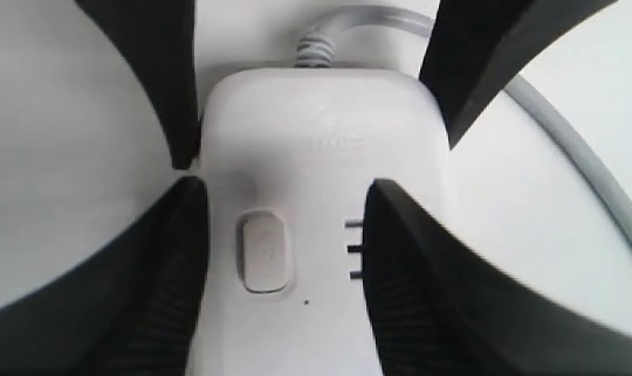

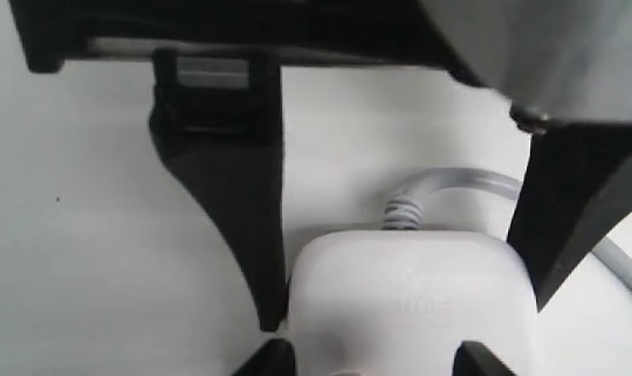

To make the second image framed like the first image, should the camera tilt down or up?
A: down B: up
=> A: down
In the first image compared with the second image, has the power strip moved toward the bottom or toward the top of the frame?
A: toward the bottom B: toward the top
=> B: toward the top
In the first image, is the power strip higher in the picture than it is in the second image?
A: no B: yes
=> B: yes
